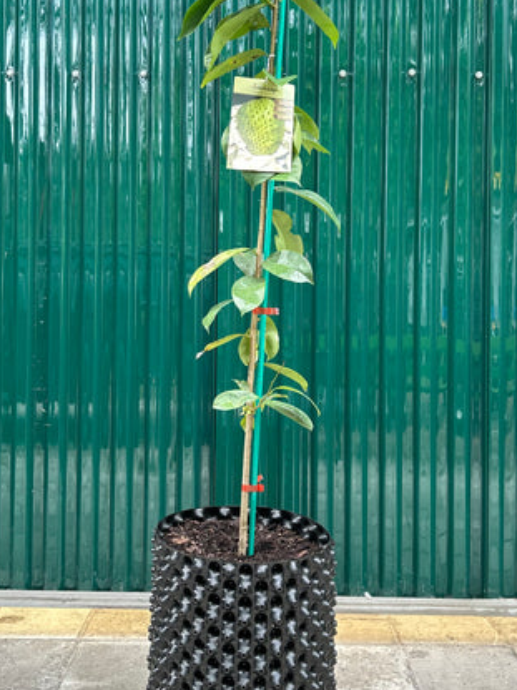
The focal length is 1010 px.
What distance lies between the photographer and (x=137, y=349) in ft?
11.9

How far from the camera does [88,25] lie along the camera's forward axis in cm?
358

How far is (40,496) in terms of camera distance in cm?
368

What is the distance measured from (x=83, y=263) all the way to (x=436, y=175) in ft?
4.29

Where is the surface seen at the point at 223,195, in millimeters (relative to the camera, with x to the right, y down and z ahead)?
(-125, -536, 3589)

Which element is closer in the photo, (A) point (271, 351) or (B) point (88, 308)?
(A) point (271, 351)

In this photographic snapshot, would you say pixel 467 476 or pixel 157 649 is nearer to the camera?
pixel 157 649

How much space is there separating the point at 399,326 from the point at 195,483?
3.03ft

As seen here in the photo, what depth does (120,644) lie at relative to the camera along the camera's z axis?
3.27 m

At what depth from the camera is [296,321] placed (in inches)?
143

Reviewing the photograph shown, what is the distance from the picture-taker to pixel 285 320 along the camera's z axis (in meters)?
3.62

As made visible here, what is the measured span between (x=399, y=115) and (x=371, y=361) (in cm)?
89

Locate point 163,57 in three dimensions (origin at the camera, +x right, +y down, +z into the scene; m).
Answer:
(-0.34, -1.03, 3.57)

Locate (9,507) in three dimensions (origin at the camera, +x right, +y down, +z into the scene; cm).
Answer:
(-90, 59, 368)

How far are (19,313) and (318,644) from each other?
1799 mm

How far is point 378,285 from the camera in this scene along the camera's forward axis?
363 cm

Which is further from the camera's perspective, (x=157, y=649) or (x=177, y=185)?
(x=177, y=185)

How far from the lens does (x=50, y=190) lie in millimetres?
3611

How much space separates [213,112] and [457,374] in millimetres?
1286

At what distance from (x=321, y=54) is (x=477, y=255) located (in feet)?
3.00

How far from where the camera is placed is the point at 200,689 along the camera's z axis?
2.32 metres
